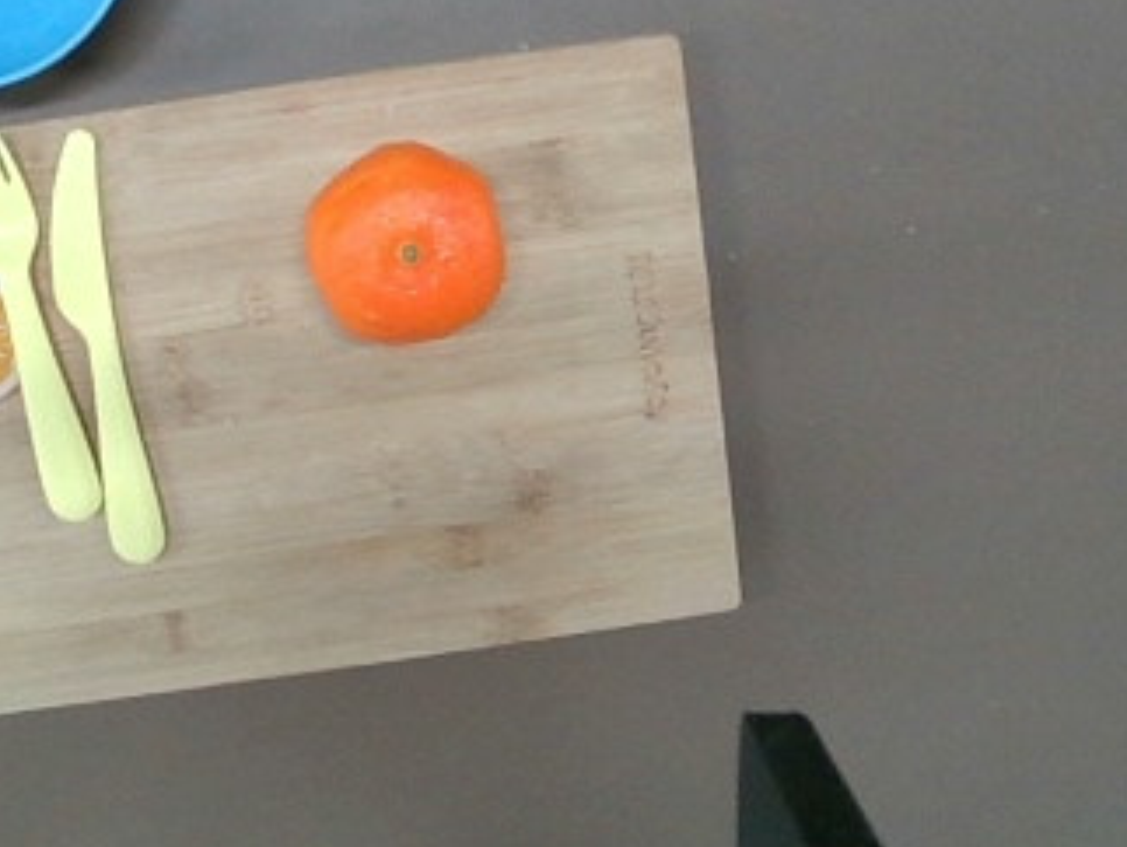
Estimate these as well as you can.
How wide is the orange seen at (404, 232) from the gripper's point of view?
Roughly 6.8 centimeters.

